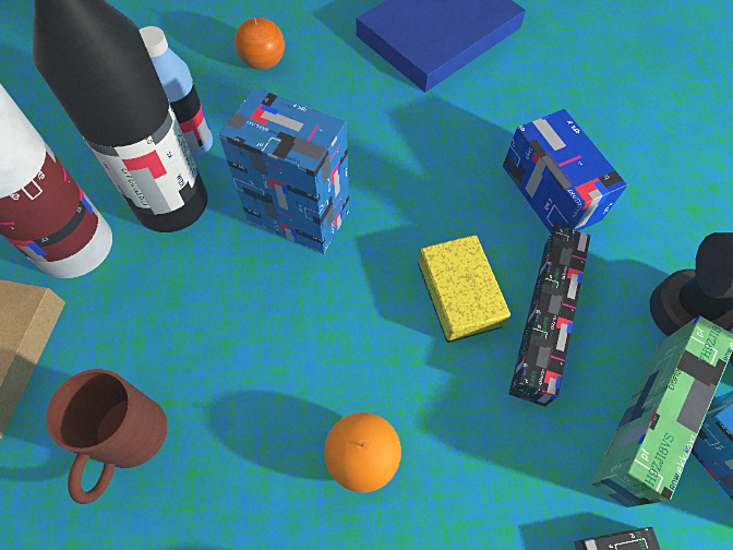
Q1. What is the direct line distance between the sponge located at (463, 288) and the box located at (550, 318)? Use m. Just the number.
A1. 0.093

Q2. Given point (316, 86) and the sponge located at (463, 288), return the one farther from the camera.
A2. point (316, 86)

Q3. how far away is point (561, 134) from the camera in this shot
Use m. Just the number.
A3. 0.637

